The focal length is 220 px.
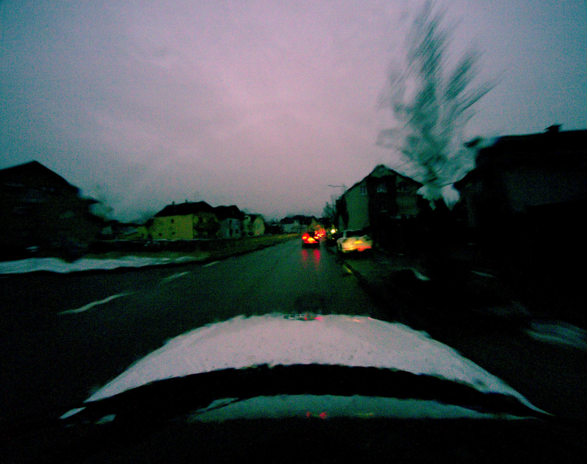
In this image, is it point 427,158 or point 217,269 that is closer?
point 427,158

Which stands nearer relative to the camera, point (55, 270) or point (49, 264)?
point (55, 270)

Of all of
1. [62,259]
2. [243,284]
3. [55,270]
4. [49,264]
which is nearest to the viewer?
[243,284]

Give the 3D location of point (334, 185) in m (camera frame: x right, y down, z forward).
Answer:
(5.50, -6.66, 33.13)

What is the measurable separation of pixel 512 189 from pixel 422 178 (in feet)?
40.4

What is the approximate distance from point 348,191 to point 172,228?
139 feet

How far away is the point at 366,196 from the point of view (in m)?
32.6

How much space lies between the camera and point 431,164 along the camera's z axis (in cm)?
470

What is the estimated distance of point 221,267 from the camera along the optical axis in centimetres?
975

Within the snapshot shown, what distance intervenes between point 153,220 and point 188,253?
1759 cm

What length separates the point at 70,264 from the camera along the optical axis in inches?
394

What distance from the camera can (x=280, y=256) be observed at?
1436 centimetres

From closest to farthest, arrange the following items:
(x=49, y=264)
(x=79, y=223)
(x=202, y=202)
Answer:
(x=49, y=264), (x=79, y=223), (x=202, y=202)

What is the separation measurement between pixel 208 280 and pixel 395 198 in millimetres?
5986

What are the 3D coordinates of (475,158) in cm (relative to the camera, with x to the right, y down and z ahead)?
(348, -139, 430)

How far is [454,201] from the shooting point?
29.7 meters

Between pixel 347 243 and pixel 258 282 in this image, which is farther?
pixel 347 243

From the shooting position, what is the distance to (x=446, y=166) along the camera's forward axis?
4517 millimetres

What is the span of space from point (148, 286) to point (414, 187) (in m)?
7.41

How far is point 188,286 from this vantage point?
627 cm

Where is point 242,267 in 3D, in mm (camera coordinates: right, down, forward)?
(-2397, 1583, 9545)

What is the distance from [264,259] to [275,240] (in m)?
21.5

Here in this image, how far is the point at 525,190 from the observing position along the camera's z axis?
11.7 metres
